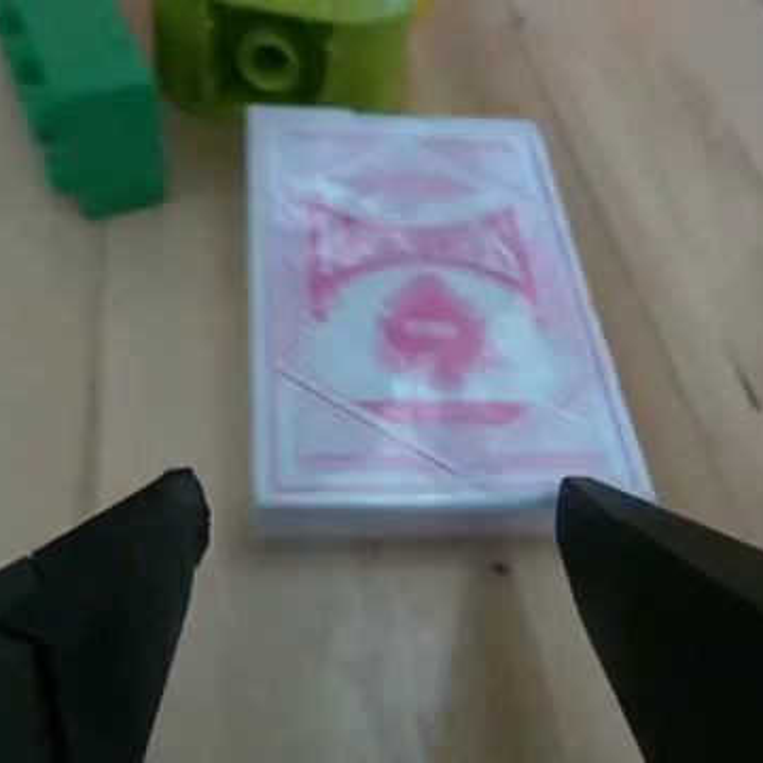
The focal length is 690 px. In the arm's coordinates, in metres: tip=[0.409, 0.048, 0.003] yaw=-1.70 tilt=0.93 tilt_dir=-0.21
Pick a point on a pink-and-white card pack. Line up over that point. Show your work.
Pink-and-white card pack: at (422, 318)
Going straight down, the gripper lands at: (383, 501)
Error right in the image ≈ 0.008 m
Error up in the image ≈ 0.033 m
Image right, in the arm's axes = (cos(yaw), sin(yaw)) = (cos(-1.70), sin(-1.70)) = (-0.129, -0.992)
Image up, in the arm's axes = (-sin(yaw), cos(yaw)) = (0.992, -0.129)
Move = error right × image right + error up × image up = 0.008 × (-0.129, -0.992) + 0.033 × (0.992, -0.129) = (0.032, -0.012) m
Target = tip + move = (0.409, 0.048) + (0.032, -0.012) = (0.441, 0.036) m
Distance to move = √(0.032² + (-0.012)²) = 0.034 m
Lined up already (within 0.02 m)? 0.034 ≥ 0.02, so no
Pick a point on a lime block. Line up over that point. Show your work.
Lime block: at (282, 43)
Going straight down, the gripper lands at: (383, 501)
Error right in the image ≈ -0.020 m
Error up in the image ≈ 0.105 m
Image right, in the arm's axes = (cos(yaw), sin(yaw)) = (cos(-1.70), sin(-1.70)) = (-0.129, -0.992)
Image up, in the arm's axes = (-sin(yaw), cos(yaw)) = (0.992, -0.129)
Move = error right × image right + error up × image up = -0.020 × (-0.129, -0.992) + 0.105 × (0.992, -0.129) = (0.107, 0.006) m
Target = tip + move = (0.409, 0.048) + (0.107, 0.006) = (0.516, 0.054) m
Distance to move = √(0.107² + 0.006²) = 0.107 m
Lined up already (within 0.02 m)? 0.107 ≥ 0.02, so no
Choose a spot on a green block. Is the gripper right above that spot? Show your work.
Green block: at (81, 96)
Going straight down, the gripper lands at: (383, 501)
Error right in the image ≈ -0.056 m
Error up in the image ≈ 0.069 m
Image right, in the arm's axes = (cos(yaw), sin(yaw)) = (cos(-1.70), sin(-1.70)) = (-0.129, -0.992)
Image up, in the arm's axes = (-sin(yaw), cos(yaw)) = (0.992, -0.129)
Move = error right × image right + error up × image up = -0.056 × (-0.129, -0.992) + 0.069 × (0.992, -0.129) = (0.076, 0.047) m
Target = tip + move = (0.409, 0.048) + (0.076, 0.047) = (0.485, 0.095) m
Distance to move = √(0.076² + 0.047²) = 0.089 m
Lined up (within 0.02 m)? 0.089 ≥ 0.02, so no
